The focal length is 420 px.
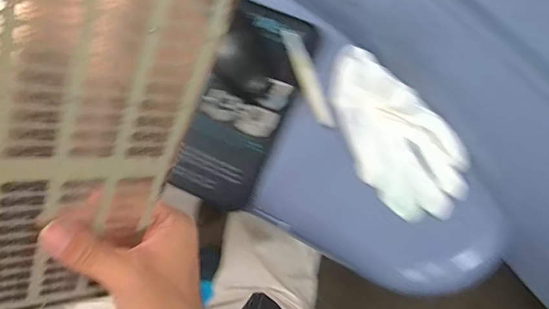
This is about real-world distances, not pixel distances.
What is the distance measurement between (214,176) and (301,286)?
25.8 cm

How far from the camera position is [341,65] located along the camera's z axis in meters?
0.401

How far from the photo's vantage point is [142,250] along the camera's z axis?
0.863 ft

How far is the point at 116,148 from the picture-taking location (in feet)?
0.741

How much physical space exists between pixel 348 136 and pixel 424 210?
89 mm

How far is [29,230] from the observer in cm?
23.1

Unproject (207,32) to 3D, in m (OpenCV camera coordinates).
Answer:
(-0.036, -0.065, 0.215)

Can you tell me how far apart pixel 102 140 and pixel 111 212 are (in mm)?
57

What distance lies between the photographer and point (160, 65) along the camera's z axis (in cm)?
20.9

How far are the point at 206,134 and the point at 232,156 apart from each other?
3.1cm

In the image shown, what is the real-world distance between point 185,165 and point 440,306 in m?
0.870

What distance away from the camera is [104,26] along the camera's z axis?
18.0 centimetres

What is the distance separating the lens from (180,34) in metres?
0.206

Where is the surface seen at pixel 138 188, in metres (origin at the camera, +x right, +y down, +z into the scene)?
(-0.085, 0.021, 0.252)

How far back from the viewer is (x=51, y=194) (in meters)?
0.222

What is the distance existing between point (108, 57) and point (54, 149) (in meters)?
0.058

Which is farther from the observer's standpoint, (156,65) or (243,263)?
(243,263)

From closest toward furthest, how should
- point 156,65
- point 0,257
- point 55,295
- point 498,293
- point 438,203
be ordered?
point 156,65
point 0,257
point 55,295
point 438,203
point 498,293

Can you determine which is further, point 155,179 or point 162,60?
point 155,179

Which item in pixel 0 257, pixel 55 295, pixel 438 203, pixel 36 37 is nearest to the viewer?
pixel 36 37

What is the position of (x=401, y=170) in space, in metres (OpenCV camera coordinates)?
(0.110, 0.013, 0.383)

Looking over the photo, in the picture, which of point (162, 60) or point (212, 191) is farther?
point (212, 191)

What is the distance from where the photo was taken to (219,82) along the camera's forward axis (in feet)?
1.311
